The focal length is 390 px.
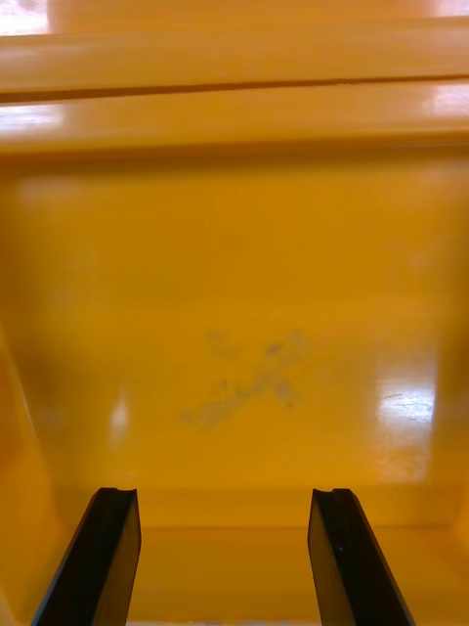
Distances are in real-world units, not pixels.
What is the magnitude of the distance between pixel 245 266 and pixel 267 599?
0.215 meters

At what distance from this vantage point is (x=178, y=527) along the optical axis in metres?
0.293

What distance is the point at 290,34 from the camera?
11.6cm

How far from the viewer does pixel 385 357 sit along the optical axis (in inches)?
9.13

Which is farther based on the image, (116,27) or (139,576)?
(139,576)

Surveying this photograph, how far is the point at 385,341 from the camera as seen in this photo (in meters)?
0.228

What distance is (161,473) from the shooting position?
272mm

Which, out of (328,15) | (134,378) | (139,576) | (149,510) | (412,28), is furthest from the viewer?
(149,510)

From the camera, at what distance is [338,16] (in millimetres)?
163

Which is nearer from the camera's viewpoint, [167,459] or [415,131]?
[415,131]

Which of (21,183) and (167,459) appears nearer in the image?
(21,183)

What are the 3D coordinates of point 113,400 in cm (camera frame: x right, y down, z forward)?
(-7.2, 5.6, 24.7)

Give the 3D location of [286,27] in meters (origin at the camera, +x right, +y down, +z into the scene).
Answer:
(0.018, -0.086, 0.115)

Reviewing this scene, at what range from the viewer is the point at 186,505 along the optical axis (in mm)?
284

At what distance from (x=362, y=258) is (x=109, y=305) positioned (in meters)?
0.143

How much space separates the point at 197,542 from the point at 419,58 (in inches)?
12.25

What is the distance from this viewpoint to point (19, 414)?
25.0 cm

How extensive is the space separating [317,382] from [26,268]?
183 millimetres

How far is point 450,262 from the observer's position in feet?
0.682

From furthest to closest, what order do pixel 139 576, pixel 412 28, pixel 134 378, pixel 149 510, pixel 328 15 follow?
pixel 149 510, pixel 139 576, pixel 134 378, pixel 328 15, pixel 412 28

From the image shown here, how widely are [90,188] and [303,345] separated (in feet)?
0.478

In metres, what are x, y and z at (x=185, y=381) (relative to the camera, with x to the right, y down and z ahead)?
(-0.026, 0.043, 0.241)

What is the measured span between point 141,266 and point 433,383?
7.52 inches
